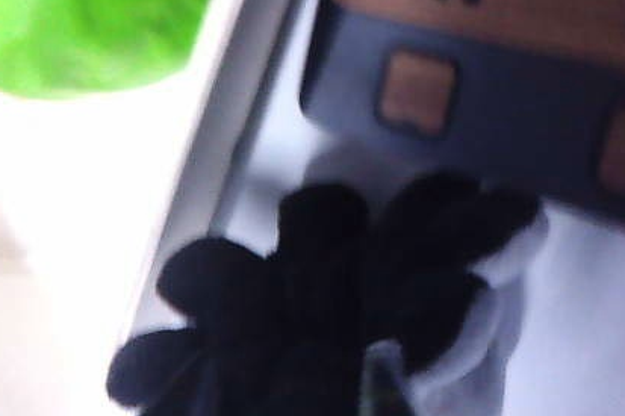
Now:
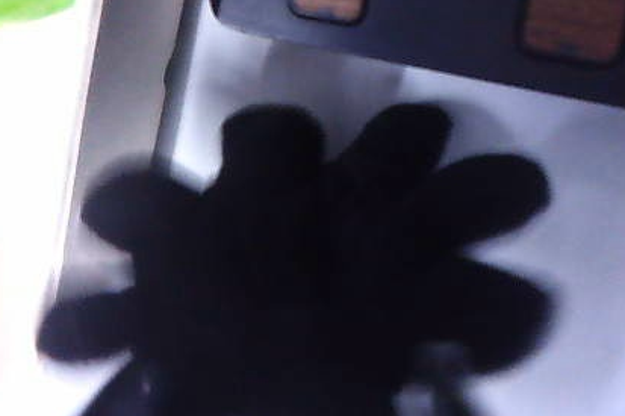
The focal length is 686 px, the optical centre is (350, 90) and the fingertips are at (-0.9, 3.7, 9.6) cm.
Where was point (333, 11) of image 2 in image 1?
[416, 125]
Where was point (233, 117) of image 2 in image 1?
[293, 194]
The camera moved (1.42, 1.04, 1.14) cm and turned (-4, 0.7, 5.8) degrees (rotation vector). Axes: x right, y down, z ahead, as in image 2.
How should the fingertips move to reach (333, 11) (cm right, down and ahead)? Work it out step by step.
Match in image 1: (416, 125)
Lens distortion: small
With the camera's turn undone = (416, 125) rotated by (4, -0.7, -5.8) degrees = (408, 71)
Parallax in x = 408 − 333 = 75 px
Pixels from centre = 408 − 350 = 58 px
Depth = (focal length × move right − pixels from centre × move ahead) / parallax = (686 × 1.42 − 58 × 1.14) / 75 = (974.12 − 66.12) / 75 = 908 / 75 = 12.1 cm
Right of the camera = (x − centre x) × depth / focal length = (333 − 350) × 12.1 / 686 = -0.3 cm
Down from the camera = (y − centre y) × depth / focal length = (11 − 90) × 12.1 / 686 = -1.4 cm
From the fingertips = (right, down, depth) − fingertips = (-0.3, -1.4, 12.1) − (-0.9, 3.7, 9.6) = (0.6, -5.1, 2.5) cm
Between the fingers? no
